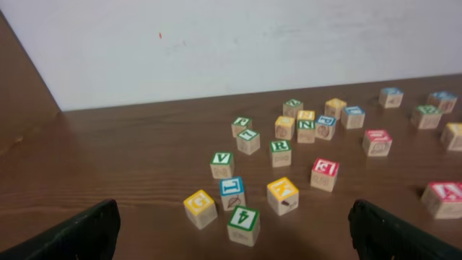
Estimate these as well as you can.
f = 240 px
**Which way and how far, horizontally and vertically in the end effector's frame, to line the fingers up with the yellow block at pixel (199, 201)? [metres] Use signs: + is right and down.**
[-0.042, 0.140]

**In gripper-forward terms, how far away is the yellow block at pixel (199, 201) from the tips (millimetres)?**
157

